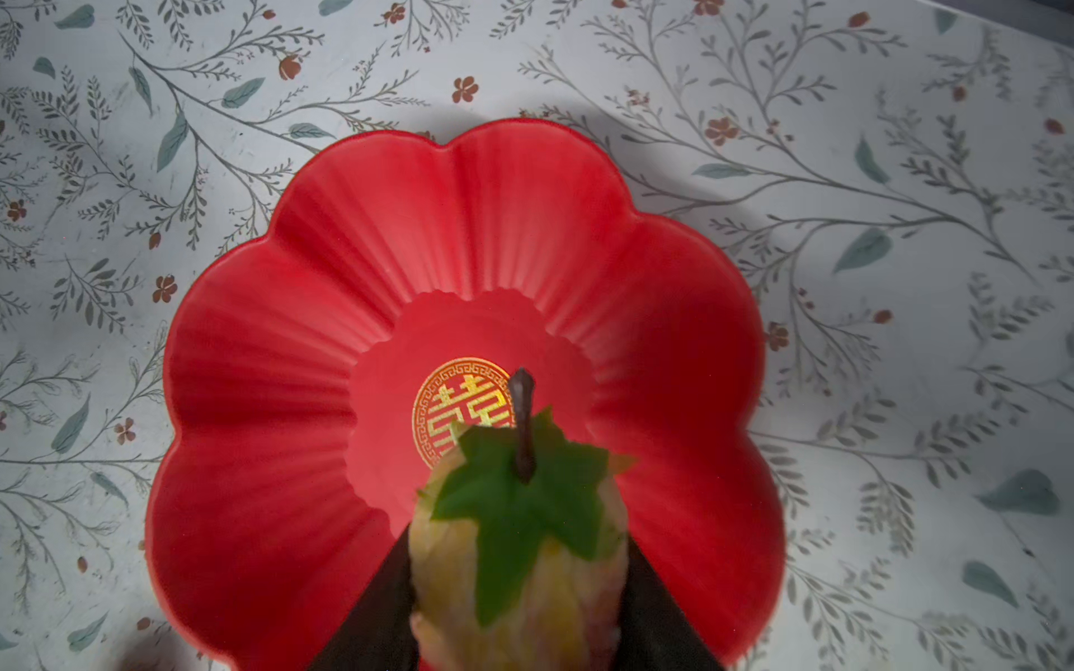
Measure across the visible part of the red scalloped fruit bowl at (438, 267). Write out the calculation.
Physical size ~ 23.8 cm
Opposite edges: (167, 400), (758, 388)
Size in the image = sqrt((758 - 167)**2 + (400 - 388)**2) = 591 px
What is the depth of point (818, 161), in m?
0.195
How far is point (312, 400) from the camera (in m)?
0.194
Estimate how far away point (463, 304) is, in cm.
20.3
